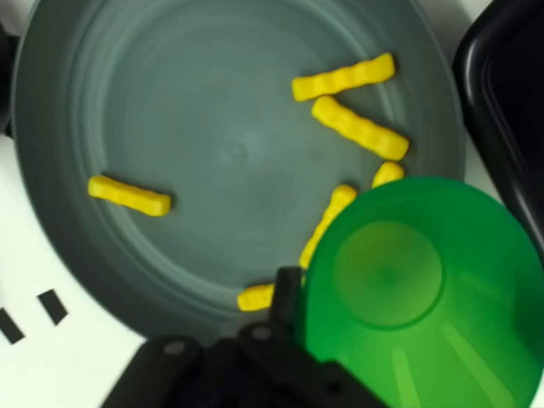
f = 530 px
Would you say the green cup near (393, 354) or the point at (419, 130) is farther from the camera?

The point at (419, 130) is the farther one.

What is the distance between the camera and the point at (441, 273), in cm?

About 15.8 centimetres from the camera.

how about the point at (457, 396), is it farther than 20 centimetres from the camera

no

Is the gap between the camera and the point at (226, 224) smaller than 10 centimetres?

no

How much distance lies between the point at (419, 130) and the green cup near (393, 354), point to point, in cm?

Around 14.1 centimetres.

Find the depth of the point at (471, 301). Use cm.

Depth: 15.5 centimetres.

